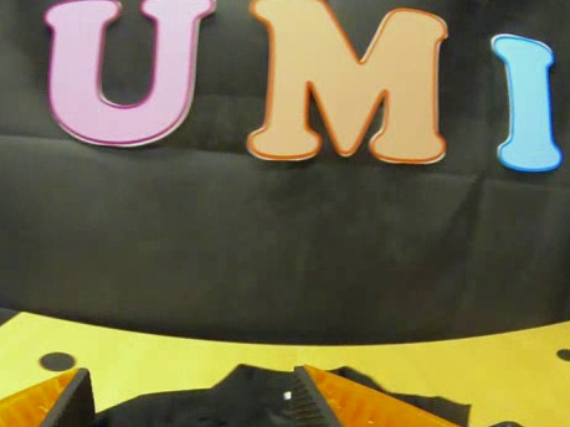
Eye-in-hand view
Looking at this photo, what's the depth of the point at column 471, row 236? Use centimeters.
roughly 65 centimeters
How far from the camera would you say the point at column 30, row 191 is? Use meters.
roughly 0.53 meters
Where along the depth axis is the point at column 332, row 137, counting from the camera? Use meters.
roughly 0.59 meters
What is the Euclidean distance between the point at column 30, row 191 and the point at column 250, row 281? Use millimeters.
roughly 393 millimeters
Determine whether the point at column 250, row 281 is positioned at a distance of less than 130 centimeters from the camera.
yes
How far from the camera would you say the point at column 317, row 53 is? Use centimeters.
roughly 56 centimeters
